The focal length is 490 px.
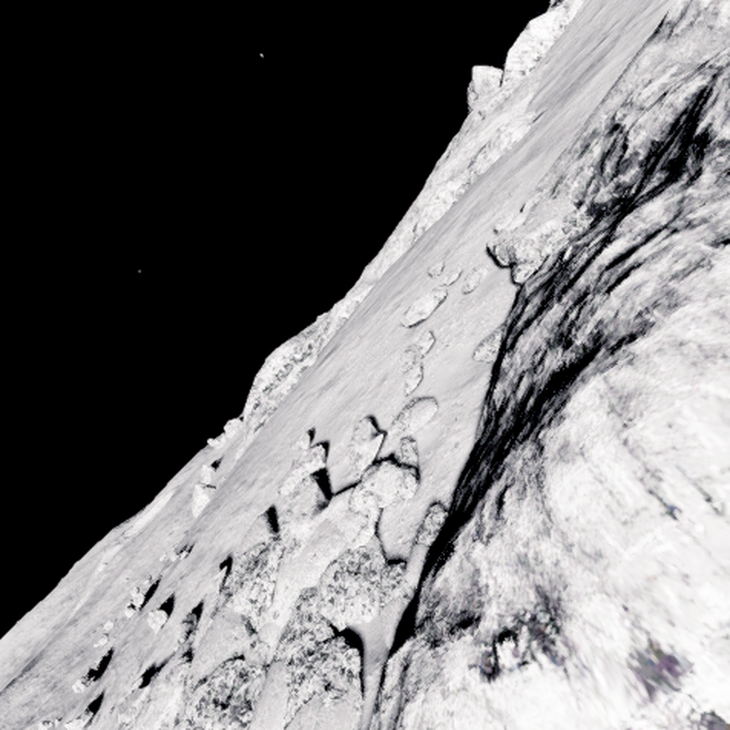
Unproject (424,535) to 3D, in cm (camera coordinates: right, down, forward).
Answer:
(77, 218, 641)

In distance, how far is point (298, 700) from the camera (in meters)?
6.04

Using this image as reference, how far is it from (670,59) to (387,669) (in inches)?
413

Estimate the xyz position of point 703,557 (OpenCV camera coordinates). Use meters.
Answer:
(1.92, 1.08, 2.79)

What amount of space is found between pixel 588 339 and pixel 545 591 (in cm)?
209

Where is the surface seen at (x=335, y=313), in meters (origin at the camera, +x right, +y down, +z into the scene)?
(-1.29, -2.31, 21.60)

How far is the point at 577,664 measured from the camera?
3.27m

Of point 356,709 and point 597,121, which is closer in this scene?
point 356,709

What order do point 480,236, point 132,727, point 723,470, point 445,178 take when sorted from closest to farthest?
point 723,470, point 132,727, point 480,236, point 445,178

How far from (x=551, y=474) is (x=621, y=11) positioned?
19357 mm

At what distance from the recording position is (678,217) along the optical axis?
435 cm

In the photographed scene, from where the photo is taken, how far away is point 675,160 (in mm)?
5492

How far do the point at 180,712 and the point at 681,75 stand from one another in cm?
1281

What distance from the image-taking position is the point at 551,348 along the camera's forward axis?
4.96 meters

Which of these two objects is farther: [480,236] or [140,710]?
[480,236]

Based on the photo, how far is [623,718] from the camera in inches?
120

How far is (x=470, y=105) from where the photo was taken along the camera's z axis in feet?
93.2

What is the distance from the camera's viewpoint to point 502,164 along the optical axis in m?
14.3

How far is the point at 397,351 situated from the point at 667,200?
6.73 meters

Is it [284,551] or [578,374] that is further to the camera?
[284,551]

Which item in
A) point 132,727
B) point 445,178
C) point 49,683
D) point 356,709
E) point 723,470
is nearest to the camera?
point 723,470

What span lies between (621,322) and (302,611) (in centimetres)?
574

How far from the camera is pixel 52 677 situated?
207 ft
